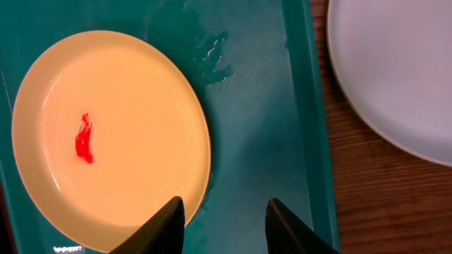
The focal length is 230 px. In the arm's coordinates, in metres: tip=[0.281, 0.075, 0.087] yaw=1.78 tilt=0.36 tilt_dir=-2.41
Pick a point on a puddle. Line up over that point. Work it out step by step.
Puddle: at (207, 49)
Where the gripper would land: (245, 156)
Offset right in the picture ≈ -0.032 m
Offset up in the picture ≈ 0.085 m
Picture right, in the arm's axes = (cos(yaw), sin(yaw)) = (cos(1.78), sin(1.78)) = (-0.208, 0.978)
Picture up, in the arm's axes = (-sin(yaw), cos(yaw)) = (-0.978, -0.208)
Move = offset right × picture right + offset up × picture up = -0.032 × (-0.208, 0.978) + 0.085 × (-0.978, -0.208) = (-0.076, -0.049) m
Target = tip + move = (0.281, 0.075) + (-0.076, -0.049) = (0.205, 0.026) m
Length of the move = √((-0.076)² + (-0.049)²) = 0.090 m
Lined up to begin with (within 0.02 m)? 0.090 ≥ 0.02, so no
